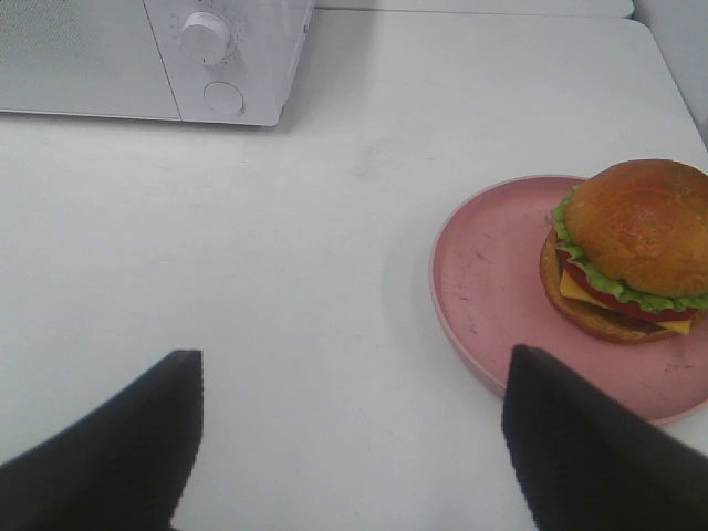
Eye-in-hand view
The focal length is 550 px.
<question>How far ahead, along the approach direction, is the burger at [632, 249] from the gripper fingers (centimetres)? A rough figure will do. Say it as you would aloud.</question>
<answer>twenty centimetres</answer>
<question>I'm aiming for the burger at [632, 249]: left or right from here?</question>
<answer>right</answer>
